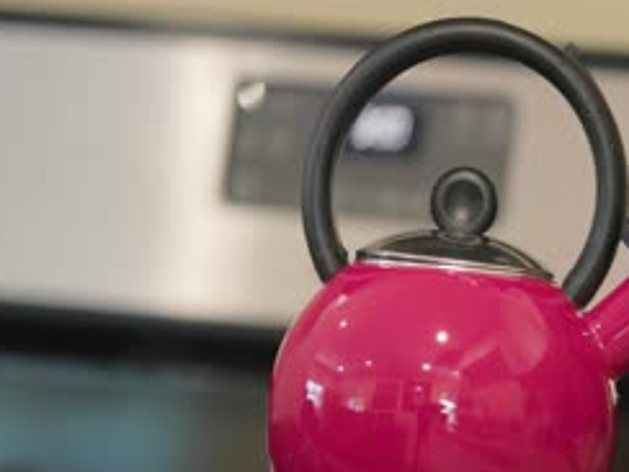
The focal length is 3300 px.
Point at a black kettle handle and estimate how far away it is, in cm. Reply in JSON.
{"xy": [478, 45], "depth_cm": 159.4}
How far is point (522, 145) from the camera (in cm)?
198.0
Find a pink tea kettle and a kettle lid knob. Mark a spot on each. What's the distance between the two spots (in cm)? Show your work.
Pink tea kettle: at (460, 339), depth ≈ 153.9 cm
Kettle lid knob: at (462, 205), depth ≈ 160.3 cm
Gap in the image plane ≈ 6.5 cm
Depth gap = 160.3 − 153.9 = 6.4 cm
Total distance = √(gap in the image plane² + depth gap²) = √(6.5² + 6.4²) = 9.1 cm
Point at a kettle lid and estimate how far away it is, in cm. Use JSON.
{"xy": [457, 233], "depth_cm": 159.5}
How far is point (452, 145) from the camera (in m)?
1.992
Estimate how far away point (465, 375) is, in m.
1.531
